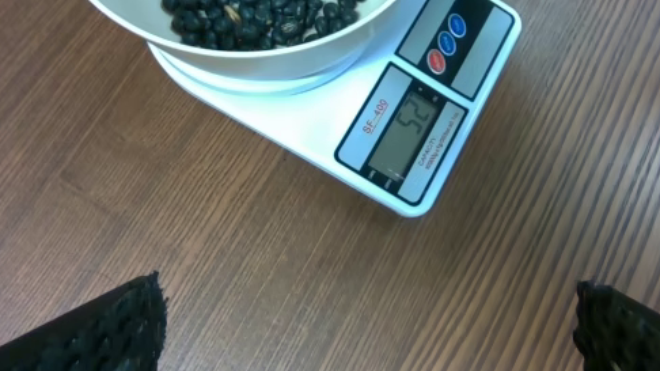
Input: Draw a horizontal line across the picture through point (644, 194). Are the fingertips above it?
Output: No.
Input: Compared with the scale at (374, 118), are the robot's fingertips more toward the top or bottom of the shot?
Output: The robot's fingertips are nearer the bottom of the shot than the scale at (374, 118).
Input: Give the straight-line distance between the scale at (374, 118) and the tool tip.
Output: It's 16.6 cm.
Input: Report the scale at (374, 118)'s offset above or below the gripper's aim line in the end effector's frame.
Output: It's 2.4 cm down.
